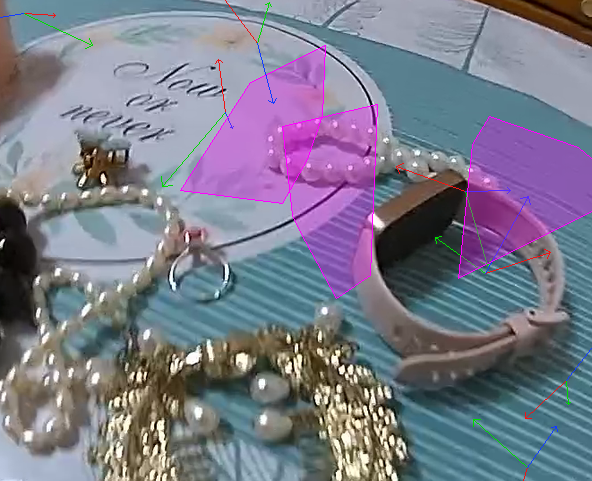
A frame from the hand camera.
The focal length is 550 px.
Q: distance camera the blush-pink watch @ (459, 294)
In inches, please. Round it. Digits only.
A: 6
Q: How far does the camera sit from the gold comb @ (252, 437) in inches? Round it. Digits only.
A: 5
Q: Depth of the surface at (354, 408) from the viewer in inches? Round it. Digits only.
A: 5
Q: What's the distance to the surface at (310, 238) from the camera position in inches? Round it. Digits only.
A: 7
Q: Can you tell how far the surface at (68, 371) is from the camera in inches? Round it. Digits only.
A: 5
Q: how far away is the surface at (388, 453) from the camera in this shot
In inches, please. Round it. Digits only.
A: 5
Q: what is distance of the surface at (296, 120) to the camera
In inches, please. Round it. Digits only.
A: 9
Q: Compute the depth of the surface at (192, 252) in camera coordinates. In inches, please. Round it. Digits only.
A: 6
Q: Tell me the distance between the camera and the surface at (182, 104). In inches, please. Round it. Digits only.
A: 9
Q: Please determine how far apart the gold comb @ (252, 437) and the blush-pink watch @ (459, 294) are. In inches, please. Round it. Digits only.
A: 3
